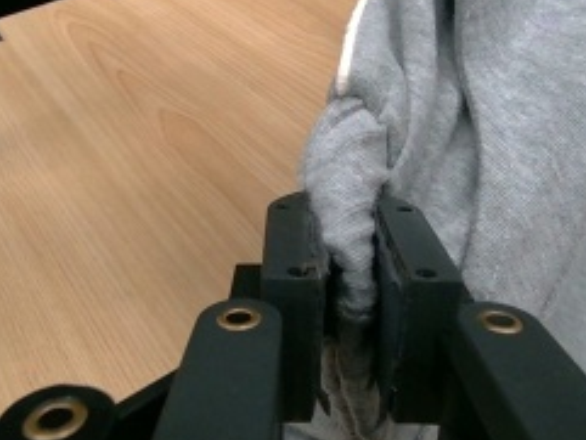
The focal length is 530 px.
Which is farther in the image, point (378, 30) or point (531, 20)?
point (531, 20)

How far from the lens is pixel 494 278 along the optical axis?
13.0 centimetres

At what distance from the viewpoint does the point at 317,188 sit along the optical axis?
0.109 metres

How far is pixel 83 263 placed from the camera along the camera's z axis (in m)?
0.243

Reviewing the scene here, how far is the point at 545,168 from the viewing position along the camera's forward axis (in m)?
0.140

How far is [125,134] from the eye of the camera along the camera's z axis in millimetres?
307

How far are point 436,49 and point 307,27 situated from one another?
0.257 metres

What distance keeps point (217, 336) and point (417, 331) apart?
30 millimetres

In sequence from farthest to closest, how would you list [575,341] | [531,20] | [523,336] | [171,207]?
[171,207] > [575,341] > [531,20] > [523,336]

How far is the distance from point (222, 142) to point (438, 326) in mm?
238

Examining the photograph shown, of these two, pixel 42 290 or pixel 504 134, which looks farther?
pixel 42 290

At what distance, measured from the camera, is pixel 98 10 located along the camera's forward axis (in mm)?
416

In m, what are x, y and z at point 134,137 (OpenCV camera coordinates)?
(-0.091, -0.048, 0.305)

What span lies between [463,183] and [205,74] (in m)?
0.248

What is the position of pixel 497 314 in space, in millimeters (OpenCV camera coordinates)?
(28, 13, 73)

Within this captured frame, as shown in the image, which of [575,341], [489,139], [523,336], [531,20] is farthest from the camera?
[575,341]

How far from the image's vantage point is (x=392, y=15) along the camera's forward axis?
5.79 inches

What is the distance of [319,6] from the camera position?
16.11 inches

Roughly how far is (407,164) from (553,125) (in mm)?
55

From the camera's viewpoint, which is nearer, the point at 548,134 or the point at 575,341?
the point at 548,134

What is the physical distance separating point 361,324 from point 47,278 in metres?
0.189

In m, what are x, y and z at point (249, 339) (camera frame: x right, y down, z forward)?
(-0.006, 0.015, 0.068)

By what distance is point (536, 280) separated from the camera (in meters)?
0.144
